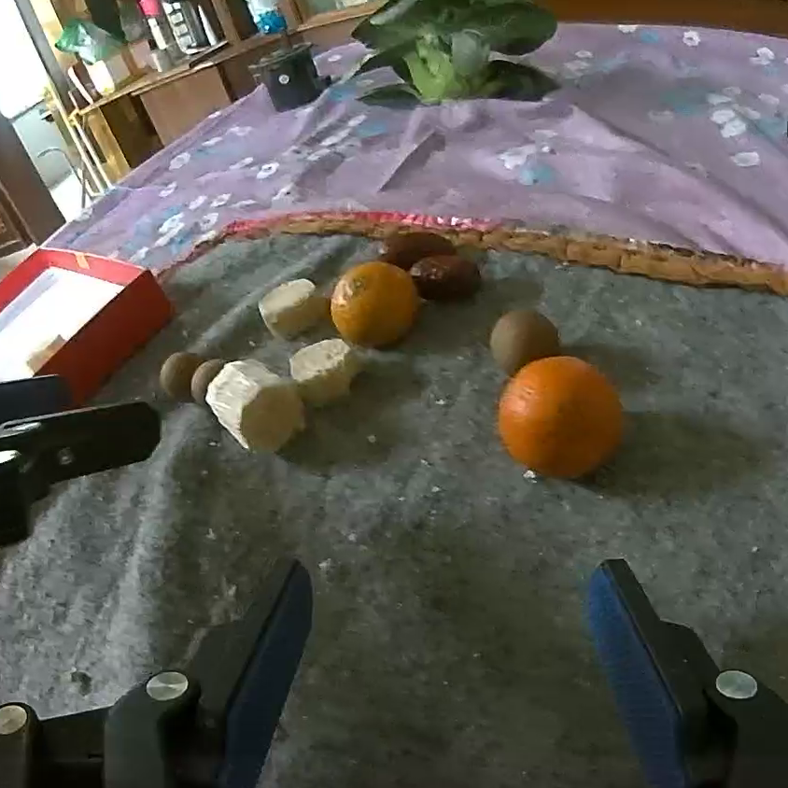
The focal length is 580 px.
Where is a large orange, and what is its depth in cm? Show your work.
Pixel: (557, 409)
Edges: (498, 416), (622, 416)
Span in pixels = 622 - 498 = 124 px
Actual span: about 3.4 cm
Distance = focal length * actual span / span in pixels = 580 * 3.4 / 124 = 15.9 cm
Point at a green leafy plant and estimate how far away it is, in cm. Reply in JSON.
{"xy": [438, 35], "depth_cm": 35.2}
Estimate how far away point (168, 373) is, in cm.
22.0
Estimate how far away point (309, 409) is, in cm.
21.1
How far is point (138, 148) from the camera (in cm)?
187.7
